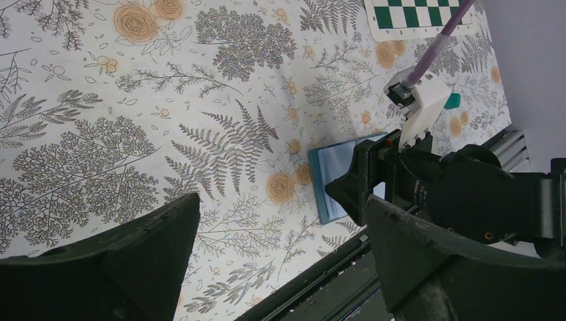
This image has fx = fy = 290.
Input: The spot at [121, 148] nearer to the lens than the spot at [550, 134]?
Output: yes
Input: For the spot at [233, 267] and the spot at [87, 249], whose distance to the camera is larger?
Output: the spot at [233, 267]
Input: Need depth of the spot at [308, 307] from the camera.
Output: roughly 37.2 centimetres
Input: Give me the difference in range between the spot at [368, 275] and the spot at [121, 218], the first being farther.
Output: roughly 15.2 centimetres
Input: The spot at [121, 218] is how far from the spot at [233, 267]?
Output: roughly 12.9 centimetres
Input: If you stretched a string from the spot at [87, 249] straight to the spot at [121, 148], how long would it be?
Output: roughly 23.1 centimetres
